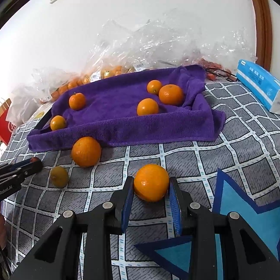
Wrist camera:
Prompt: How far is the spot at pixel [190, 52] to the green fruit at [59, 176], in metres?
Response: About 0.388 m.

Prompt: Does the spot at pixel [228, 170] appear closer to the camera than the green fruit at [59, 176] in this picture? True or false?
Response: true

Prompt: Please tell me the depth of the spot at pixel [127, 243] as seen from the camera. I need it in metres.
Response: Somewhere near 0.087 m.

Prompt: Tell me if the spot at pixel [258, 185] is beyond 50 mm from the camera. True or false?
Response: true

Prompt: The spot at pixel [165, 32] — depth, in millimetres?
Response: The depth is 259 mm.

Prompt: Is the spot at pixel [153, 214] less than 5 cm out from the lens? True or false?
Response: false

